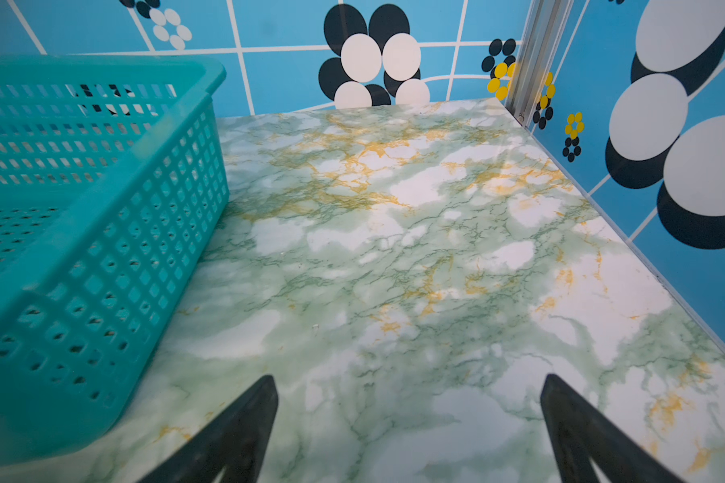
<question>Along the line the hand is pointing, how far ahead of the fingertips does the teal basket located at 114,190 lie?</question>
<answer>0.051 meters</answer>
<question>Which way, and how far, should the hand shift sideways to be centered on the teal basket located at 114,190?</question>
<answer>left: 0.127 meters</answer>
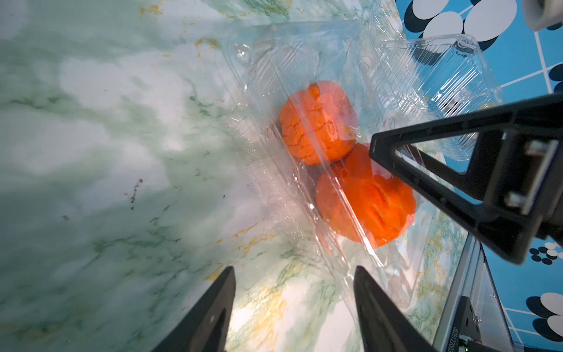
<question>Along the line the hand is pointing, how far ahead of the fingertips does the orange located at 317,114 lie?</question>
<answer>0.080 meters</answer>
<question>Which way, and how far, should the hand shift sideways to be centered on the orange located at 317,114?</question>
<answer>right: 0.019 meters</answer>
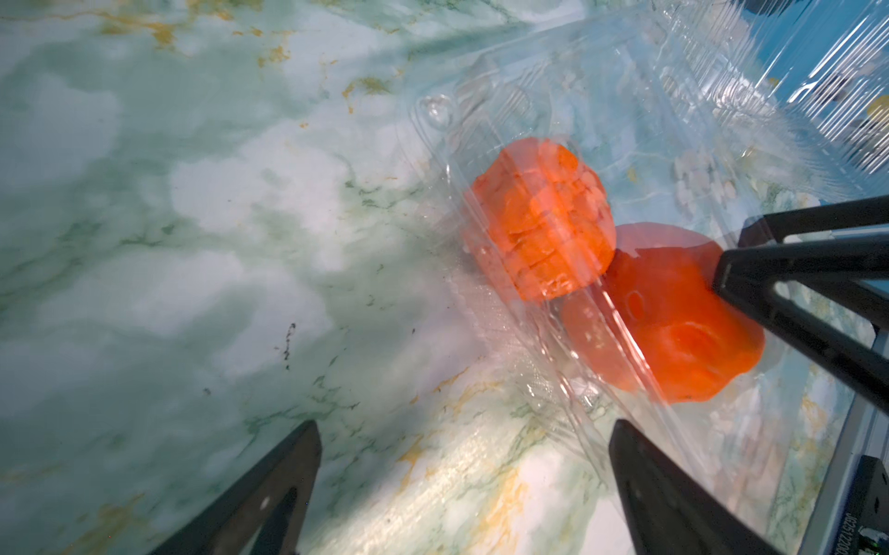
<question>Along the line the hand is pointing, how far ahead of the fingertips does the orange located at 544,253 lie?</question>
<answer>0.044 meters</answer>
<question>Which way, and how far, should the hand shift sideways to be centered on the orange located at 544,253?</question>
<answer>right: 0.032 meters</answer>
